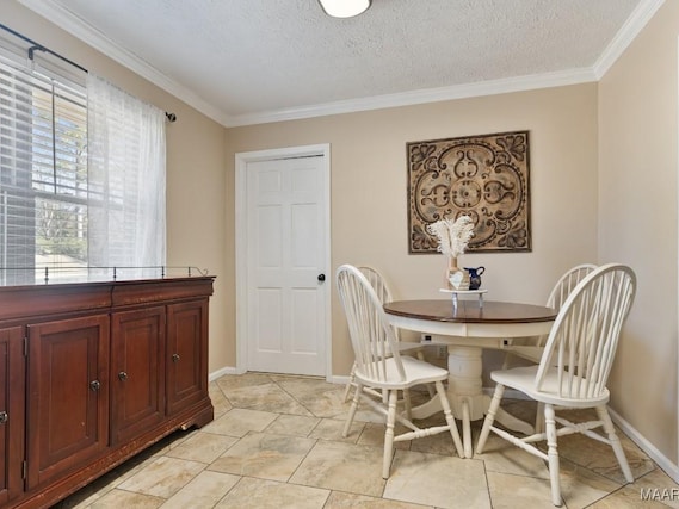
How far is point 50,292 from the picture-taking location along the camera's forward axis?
4.97 ft

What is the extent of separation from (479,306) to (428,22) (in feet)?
5.66

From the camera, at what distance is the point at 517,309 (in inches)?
90.6

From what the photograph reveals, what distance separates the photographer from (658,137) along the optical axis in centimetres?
197

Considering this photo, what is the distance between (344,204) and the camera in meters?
3.29

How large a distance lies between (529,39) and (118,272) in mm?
2940

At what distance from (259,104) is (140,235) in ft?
5.07

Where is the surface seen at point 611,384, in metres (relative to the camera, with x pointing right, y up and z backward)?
(1.83, -0.88, -2.59)

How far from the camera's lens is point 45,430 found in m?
1.50

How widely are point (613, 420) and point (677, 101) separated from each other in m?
1.90

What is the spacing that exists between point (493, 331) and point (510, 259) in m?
1.22

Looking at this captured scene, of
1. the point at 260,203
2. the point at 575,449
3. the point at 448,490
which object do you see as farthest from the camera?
the point at 260,203

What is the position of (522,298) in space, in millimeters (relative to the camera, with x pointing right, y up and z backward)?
(1384, -335, -2900)

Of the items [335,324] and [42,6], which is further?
[335,324]

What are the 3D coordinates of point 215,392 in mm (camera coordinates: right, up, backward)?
(-995, -1109, -3034)

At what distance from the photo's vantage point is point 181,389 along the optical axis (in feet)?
7.34

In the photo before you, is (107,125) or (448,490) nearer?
(448,490)

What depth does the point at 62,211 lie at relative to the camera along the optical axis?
2.08 m

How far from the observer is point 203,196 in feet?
10.8

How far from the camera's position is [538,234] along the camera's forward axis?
2867 mm

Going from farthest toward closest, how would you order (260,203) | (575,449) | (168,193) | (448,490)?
(260,203), (168,193), (575,449), (448,490)

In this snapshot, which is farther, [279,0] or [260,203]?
[260,203]

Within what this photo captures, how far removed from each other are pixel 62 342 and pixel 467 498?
72.8 inches
